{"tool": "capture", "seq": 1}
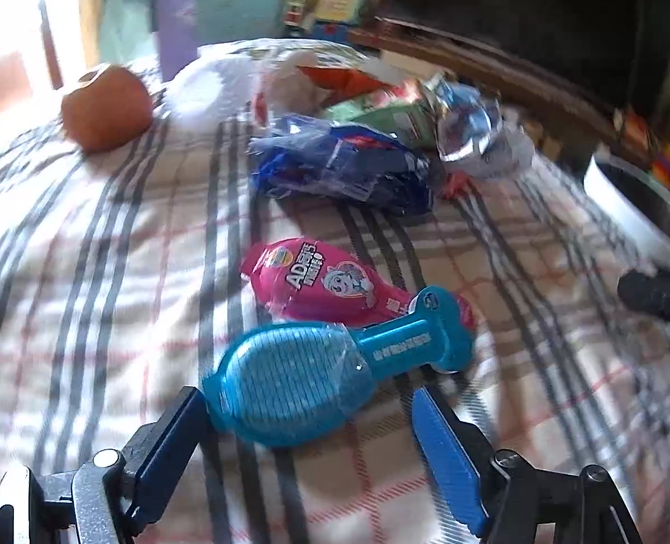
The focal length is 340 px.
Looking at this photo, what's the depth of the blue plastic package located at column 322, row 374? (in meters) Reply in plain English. From where the picture was taken, the blue plastic package located at column 322, row 374 is about 0.111 m away.
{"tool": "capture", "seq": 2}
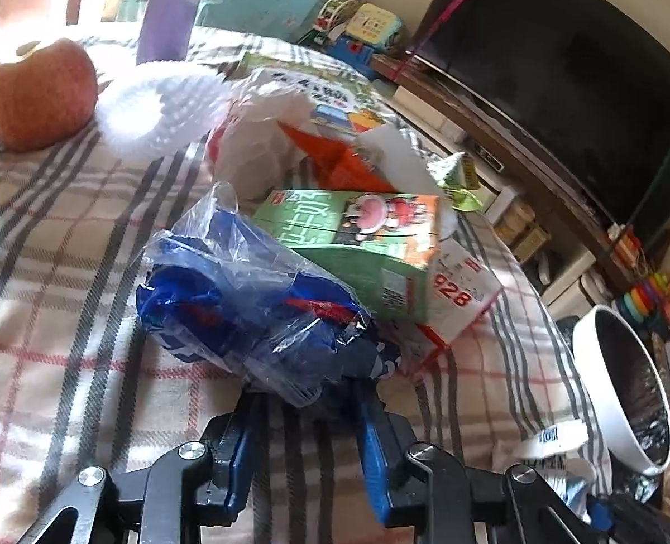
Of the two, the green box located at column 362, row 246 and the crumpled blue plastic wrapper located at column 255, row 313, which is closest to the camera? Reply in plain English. Between the crumpled blue plastic wrapper located at column 255, row 313 and the green box located at column 362, row 246, the nearer to the camera turns out to be the crumpled blue plastic wrapper.
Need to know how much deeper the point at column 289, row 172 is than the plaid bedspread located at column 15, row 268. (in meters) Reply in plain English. The distance from the camera to the point at column 289, row 172 exceeds that to the plaid bedspread located at column 15, row 268 by 0.083 m.
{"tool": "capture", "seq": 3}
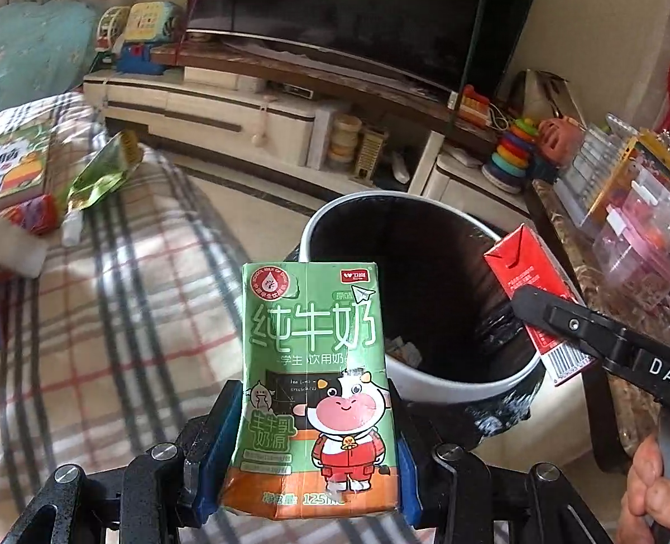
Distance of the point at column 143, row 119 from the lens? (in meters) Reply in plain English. In this image, the depth of the point at column 143, row 119 is roughly 1.147 m.
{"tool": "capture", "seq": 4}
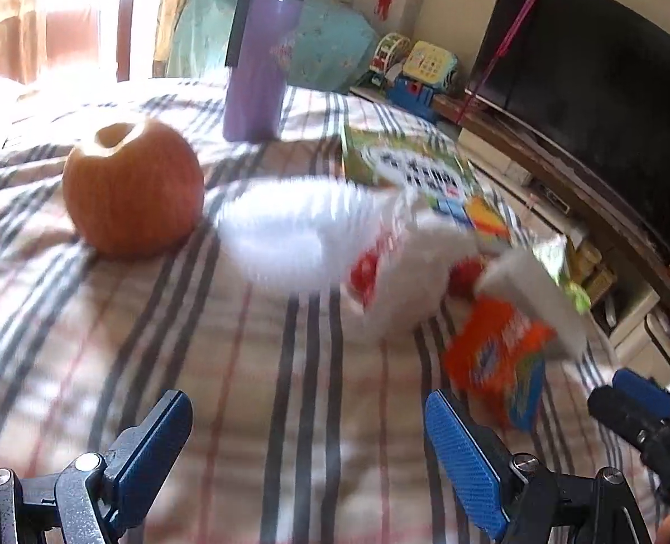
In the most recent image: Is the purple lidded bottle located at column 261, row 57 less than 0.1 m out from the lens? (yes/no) No.
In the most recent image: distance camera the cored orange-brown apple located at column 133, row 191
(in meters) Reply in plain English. By my estimate, the cored orange-brown apple located at column 133, row 191 is 0.157 m from the camera.
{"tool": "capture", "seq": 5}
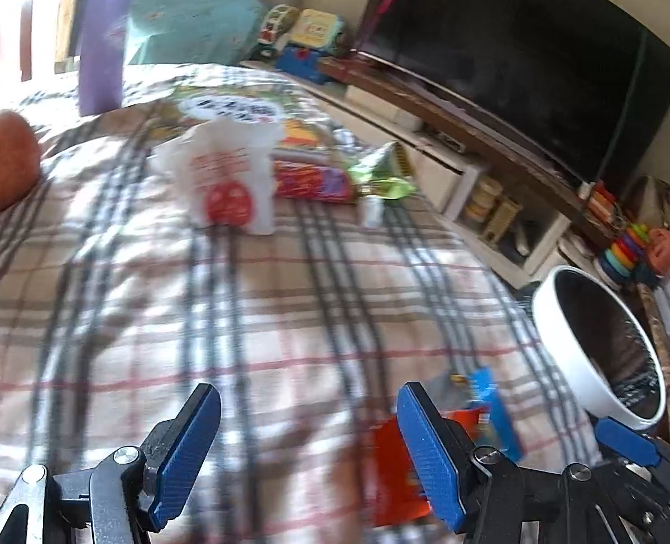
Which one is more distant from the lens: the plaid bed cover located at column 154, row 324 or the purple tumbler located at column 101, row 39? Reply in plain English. For the plaid bed cover located at column 154, row 324 versus the purple tumbler located at column 101, row 39, the deeper object is the purple tumbler.
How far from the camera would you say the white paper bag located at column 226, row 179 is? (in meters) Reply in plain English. The distance between the camera and the white paper bag located at column 226, row 179 comes out to 0.203 m.
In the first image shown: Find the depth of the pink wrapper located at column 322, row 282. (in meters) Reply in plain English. Seen from the camera, the pink wrapper located at column 322, row 282 lies at a depth of 0.139 m.
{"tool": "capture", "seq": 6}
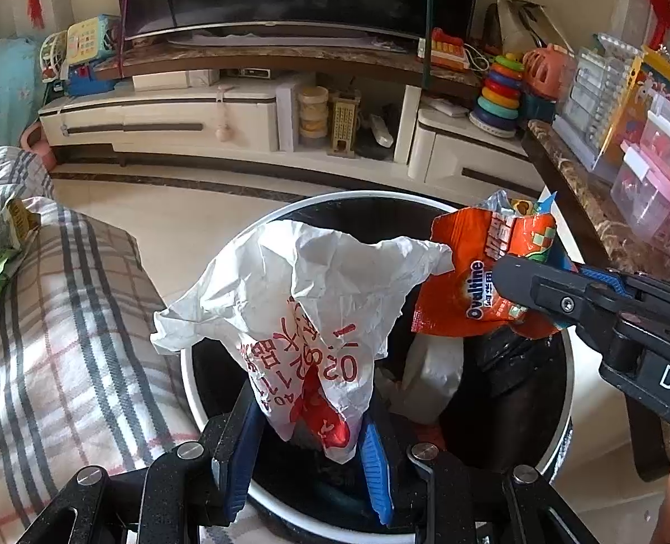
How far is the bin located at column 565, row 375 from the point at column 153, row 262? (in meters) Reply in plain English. The real-world distance between the bin located at column 565, row 375 and the point at column 153, row 262 is approximately 0.941 m.
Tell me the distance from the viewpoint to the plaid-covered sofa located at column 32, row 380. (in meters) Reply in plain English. In camera coordinates, the plaid-covered sofa located at column 32, row 380 has a depth of 0.131 m.
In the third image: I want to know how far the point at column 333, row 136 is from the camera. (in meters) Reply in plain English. Seen from the camera, the point at column 333, row 136 lies at a depth of 1.069 m.
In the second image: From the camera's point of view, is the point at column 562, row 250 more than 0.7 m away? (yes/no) Yes.
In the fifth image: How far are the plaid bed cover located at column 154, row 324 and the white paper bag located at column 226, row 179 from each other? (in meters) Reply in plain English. The distance from the plaid bed cover located at column 154, row 324 to the white paper bag located at column 226, row 179 is 0.099 m.
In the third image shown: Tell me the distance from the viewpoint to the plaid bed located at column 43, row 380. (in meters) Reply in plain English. The plaid bed located at column 43, row 380 is at a depth of 0.131 m.
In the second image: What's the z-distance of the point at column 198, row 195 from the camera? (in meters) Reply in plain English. The picture puts the point at column 198, row 195 at a depth of 0.185 m.
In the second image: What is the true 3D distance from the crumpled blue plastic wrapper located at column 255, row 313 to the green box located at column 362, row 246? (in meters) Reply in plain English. A string stretched from the crumpled blue plastic wrapper located at column 255, row 313 to the green box located at column 362, row 246 would measure 0.052 m.
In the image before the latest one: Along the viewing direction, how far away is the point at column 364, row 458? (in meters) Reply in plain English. The point at column 364, row 458 lies at roughly 0.143 m from the camera.
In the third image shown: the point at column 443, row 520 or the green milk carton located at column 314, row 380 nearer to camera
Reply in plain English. For the point at column 443, row 520 versus the green milk carton located at column 314, row 380, closer to the camera is the point at column 443, row 520.
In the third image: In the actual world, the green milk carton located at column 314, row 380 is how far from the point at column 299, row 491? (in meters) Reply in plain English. The vector from the green milk carton located at column 314, row 380 to the point at column 299, row 491 has a length of 0.031 m.
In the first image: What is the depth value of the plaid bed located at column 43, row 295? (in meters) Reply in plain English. The picture puts the plaid bed located at column 43, row 295 at a depth of 0.136 m.
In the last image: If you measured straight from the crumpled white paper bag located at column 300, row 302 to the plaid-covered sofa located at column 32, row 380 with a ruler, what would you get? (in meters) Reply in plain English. A straight line from the crumpled white paper bag located at column 300, row 302 to the plaid-covered sofa located at column 32, row 380 would be 0.179 m long.
